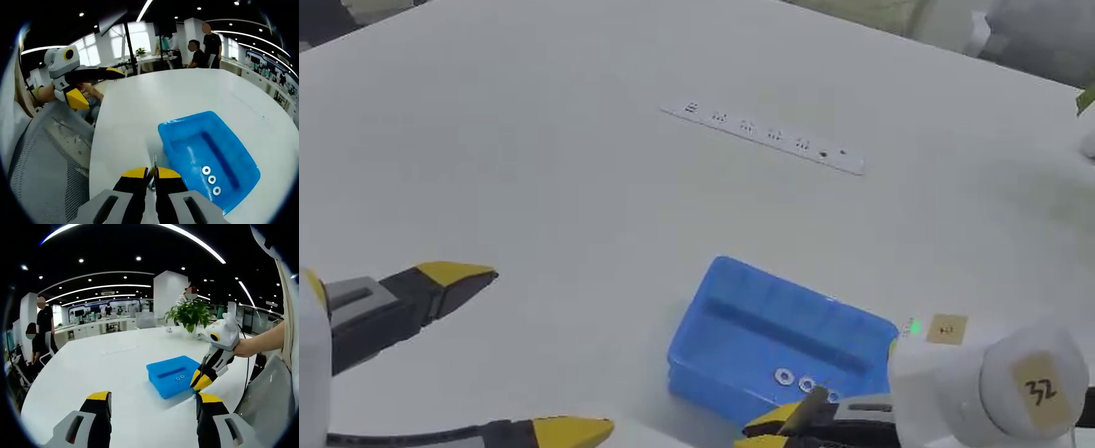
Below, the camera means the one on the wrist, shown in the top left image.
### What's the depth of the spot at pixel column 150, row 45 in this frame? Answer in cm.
Estimated at 320.4 cm.

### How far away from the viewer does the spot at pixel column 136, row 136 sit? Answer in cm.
Roughly 22.5 cm.

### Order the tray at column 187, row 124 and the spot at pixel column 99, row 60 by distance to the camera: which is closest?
That's the tray at column 187, row 124.

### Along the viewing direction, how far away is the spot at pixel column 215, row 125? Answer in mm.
It's 165 mm away.

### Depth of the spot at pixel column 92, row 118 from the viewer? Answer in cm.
Estimated at 83.0 cm.

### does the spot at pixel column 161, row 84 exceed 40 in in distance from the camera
no

